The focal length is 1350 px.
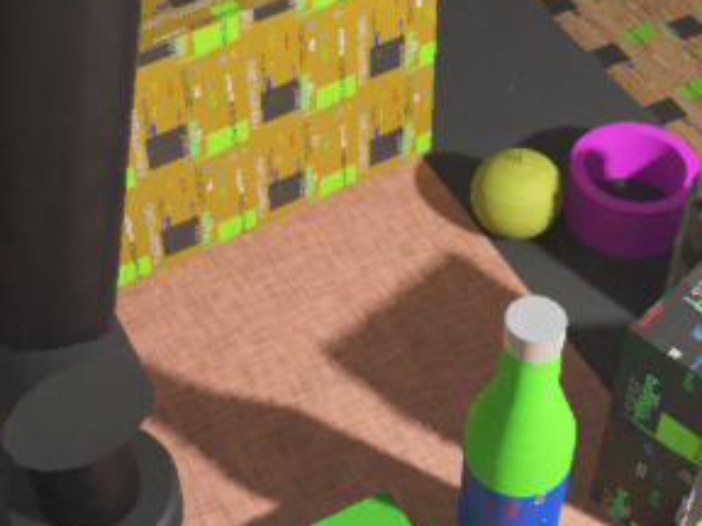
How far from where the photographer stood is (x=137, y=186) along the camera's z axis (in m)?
0.936

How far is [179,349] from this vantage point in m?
0.957

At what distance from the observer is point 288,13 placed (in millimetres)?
909

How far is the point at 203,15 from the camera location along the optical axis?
0.885 m

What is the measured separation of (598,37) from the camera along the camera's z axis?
88.19 inches

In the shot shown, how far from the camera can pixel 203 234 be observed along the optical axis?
39.60 inches

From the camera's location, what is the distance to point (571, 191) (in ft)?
3.321

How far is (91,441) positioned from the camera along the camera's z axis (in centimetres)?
73.1

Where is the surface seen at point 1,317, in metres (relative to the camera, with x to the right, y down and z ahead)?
(-0.179, 0.028, 0.690)

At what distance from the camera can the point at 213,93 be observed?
0.918 m
